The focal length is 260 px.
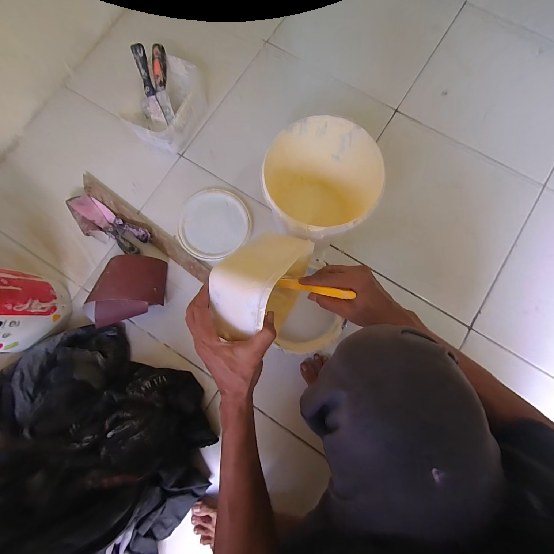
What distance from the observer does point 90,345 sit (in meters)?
0.576

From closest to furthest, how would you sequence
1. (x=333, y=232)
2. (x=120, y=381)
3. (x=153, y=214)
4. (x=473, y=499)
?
1. (x=473, y=499)
2. (x=333, y=232)
3. (x=120, y=381)
4. (x=153, y=214)

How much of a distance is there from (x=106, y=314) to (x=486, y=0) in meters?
1.723

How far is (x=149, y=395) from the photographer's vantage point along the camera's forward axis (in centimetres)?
51.5

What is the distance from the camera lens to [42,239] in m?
0.648

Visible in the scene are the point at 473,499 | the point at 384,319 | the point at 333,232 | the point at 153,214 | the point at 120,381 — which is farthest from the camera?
the point at 153,214

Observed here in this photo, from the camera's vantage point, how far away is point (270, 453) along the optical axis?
0.556 meters

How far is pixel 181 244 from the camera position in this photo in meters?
0.622

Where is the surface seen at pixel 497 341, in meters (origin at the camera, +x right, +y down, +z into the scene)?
(0.485, 0.141, 0.566)

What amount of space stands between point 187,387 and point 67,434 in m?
0.203

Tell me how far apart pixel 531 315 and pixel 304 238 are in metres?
0.561

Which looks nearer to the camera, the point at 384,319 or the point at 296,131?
the point at 384,319

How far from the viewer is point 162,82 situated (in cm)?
61.4

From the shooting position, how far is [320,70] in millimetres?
676

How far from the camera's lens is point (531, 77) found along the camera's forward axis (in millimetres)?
669

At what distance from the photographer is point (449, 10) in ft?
2.265

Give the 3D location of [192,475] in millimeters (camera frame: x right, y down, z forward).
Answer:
(-170, 401, 519)

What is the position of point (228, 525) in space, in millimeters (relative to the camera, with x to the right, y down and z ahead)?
(-54, 276, 286)

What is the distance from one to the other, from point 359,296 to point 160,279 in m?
0.443

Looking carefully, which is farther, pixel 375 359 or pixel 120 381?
pixel 120 381

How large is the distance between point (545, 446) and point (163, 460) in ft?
1.822

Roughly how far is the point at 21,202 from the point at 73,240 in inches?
7.39

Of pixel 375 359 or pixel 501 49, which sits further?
pixel 501 49
